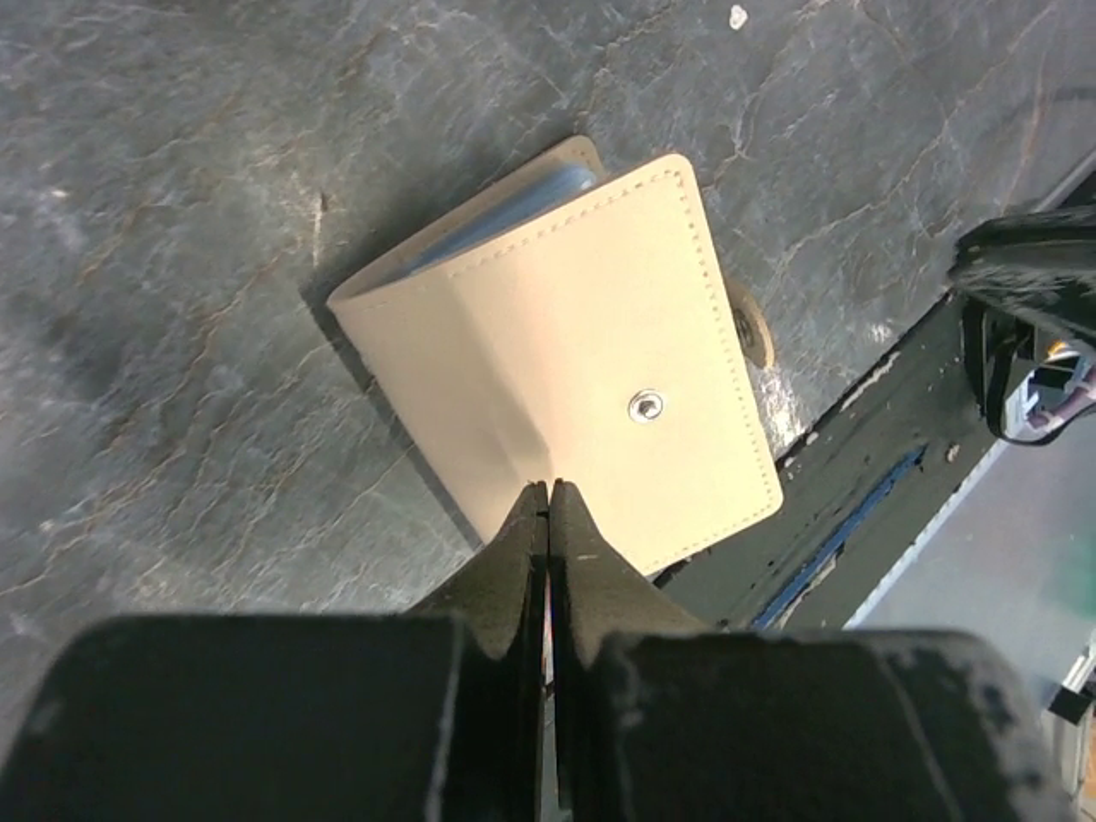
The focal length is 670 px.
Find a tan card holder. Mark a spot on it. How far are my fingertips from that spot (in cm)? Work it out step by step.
Where the fingertips would meet: pixel (549, 501), depth: about 14.9 cm
Tan card holder: pixel (565, 350), depth: about 14.2 cm
Forward = object depth - fingertip depth = 14.2 - 14.9 = -0.7 cm
Right of the fingertips: about 0.4 cm
Down from the fingertips: about -3.3 cm
Straight-line distance = sqrt(forward^2 + right^2 + down^2) = sqrt((-0.7)^2 + 0.4^2 + (-3.3)^2) = 3.4 cm
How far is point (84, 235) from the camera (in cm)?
11.7
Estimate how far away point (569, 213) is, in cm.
12.9
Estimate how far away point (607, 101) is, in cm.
17.2
